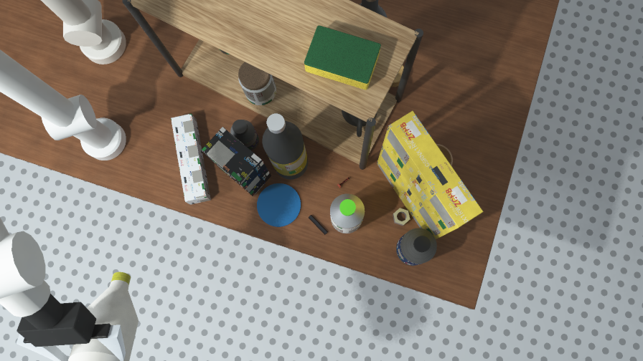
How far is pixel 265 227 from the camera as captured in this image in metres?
1.19

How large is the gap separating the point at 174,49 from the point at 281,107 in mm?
291

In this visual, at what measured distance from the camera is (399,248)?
3.640ft

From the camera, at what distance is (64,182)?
2.05 m

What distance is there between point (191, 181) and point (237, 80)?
0.834 feet

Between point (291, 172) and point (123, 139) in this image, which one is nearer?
point (291, 172)

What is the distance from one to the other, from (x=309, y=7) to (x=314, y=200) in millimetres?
430

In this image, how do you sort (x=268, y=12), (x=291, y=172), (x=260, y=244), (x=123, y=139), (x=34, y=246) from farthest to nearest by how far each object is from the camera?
(x=260, y=244) > (x=123, y=139) > (x=291, y=172) > (x=268, y=12) > (x=34, y=246)

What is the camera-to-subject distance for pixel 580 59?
2080 mm

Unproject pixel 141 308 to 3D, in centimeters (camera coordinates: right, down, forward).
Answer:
(-63.5, 45.2, 195.3)

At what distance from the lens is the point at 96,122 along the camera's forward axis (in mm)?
1096

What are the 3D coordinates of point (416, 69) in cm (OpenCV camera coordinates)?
(21.5, -25.2, 125.0)

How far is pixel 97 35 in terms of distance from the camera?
45.36 inches

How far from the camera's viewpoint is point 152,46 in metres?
1.28

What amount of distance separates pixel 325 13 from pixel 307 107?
0.33 metres

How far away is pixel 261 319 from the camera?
1.93m

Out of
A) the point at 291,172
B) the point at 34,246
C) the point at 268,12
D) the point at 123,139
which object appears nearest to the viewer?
the point at 34,246

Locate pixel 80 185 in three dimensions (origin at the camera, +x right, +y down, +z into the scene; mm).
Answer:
(-893, 17, 2046)

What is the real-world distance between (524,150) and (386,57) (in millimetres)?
1284

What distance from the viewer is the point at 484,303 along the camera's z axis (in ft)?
6.30

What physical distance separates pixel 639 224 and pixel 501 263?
1.671ft

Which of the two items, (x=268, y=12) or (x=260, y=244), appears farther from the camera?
(x=260, y=244)

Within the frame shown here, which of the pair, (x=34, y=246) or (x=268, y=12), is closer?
(x=34, y=246)
